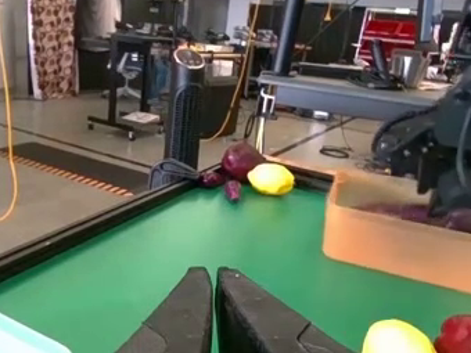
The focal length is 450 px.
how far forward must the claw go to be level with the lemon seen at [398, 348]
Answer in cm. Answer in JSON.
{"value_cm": 16.2}

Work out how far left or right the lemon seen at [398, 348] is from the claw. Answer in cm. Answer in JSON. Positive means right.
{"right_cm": 14.6}

